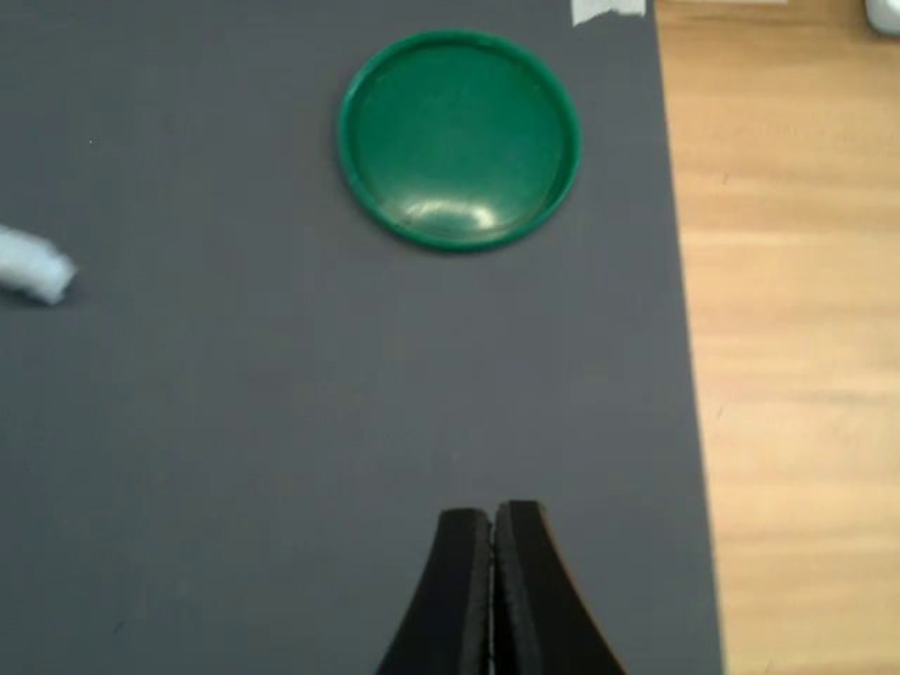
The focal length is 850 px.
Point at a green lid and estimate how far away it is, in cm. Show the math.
Pixel: (459, 137)
Edges: (338, 140), (580, 140)
Apparent span = 580 − 338 = 242 px
Real span ≈ 8.9 cm
Distance from the camera = focal length × real span / apparent span = 850 × 8.9 / 242 = 31.3 cm
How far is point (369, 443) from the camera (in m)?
0.28
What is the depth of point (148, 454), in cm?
27.3
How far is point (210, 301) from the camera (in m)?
0.29
